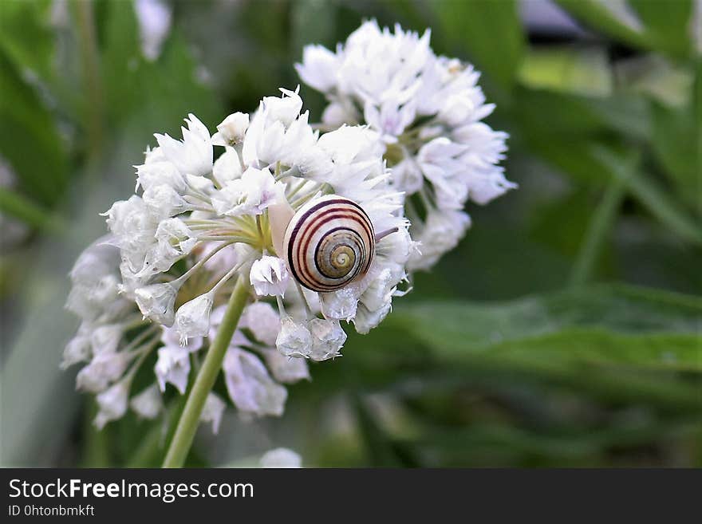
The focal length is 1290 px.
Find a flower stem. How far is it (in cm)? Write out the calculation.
Position in the image: (206, 379)
Edge pixels: (171, 466), (244, 280)
Apparent size = √((244 − 171)² + (466 − 280)²) = 200 px
Actual size ≈ 4.2 cm
Distance = focal length × actual size / apparent size = 1290 × 4.2 / 200 = 27.1 cm
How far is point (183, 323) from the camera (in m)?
0.256
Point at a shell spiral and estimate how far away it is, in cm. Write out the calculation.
Position in the image: (329, 243)
Edge pixels: (304, 285), (353, 202)
Apparent size = √((353 − 304)² + (285 − 202)²) = 96 px
Actual size ≈ 1.8 cm
Distance = focal length × actual size / apparent size = 1290 × 1.8 / 96 = 24.2 cm
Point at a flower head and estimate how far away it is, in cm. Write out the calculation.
Position in the image: (413, 121)
Edge pixels: (351, 35), (478, 202)
Apparent size = √((478 − 351)² + (202 − 35)²) = 210 px
Actual size ≈ 4.9 cm
Distance = focal length × actual size / apparent size = 1290 × 4.9 / 210 = 30.1 cm
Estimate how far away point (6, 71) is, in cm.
43.5
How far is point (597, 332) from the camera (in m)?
0.369
